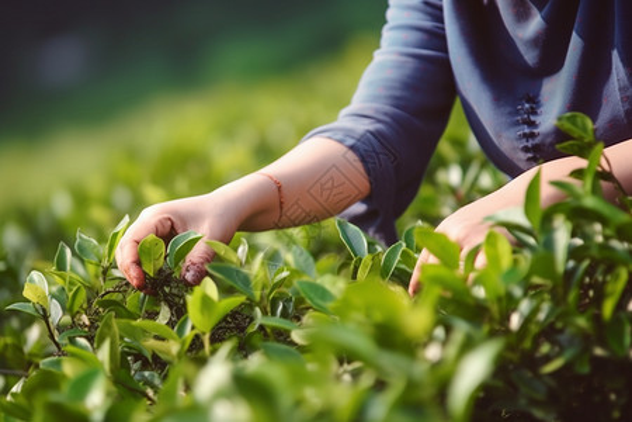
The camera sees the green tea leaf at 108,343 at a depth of 41.9 inches.
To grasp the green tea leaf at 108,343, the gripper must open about 0.8 inches.
